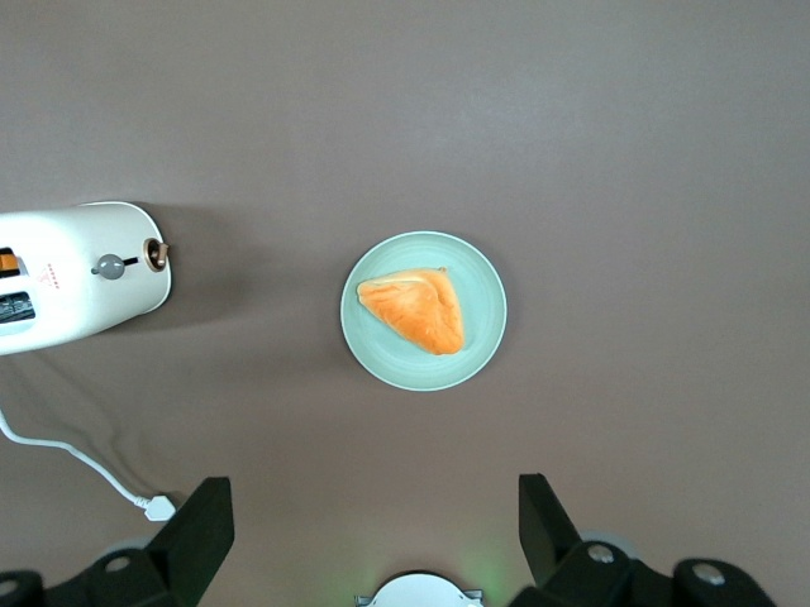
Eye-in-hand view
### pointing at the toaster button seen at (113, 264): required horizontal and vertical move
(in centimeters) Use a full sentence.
Before approaching the toaster button seen at (113, 264), the arm must first move 27.0 cm to the left and 5.2 cm up.

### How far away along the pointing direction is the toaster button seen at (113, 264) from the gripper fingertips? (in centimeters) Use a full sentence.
The gripper's remaining advance to be level with the toaster button seen at (113, 264) is 30.5 cm.

